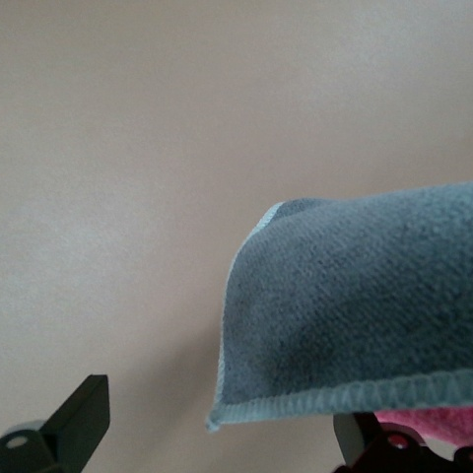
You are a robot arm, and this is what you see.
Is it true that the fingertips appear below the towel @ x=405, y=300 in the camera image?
Yes
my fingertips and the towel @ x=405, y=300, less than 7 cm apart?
No
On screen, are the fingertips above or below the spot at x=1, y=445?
Above
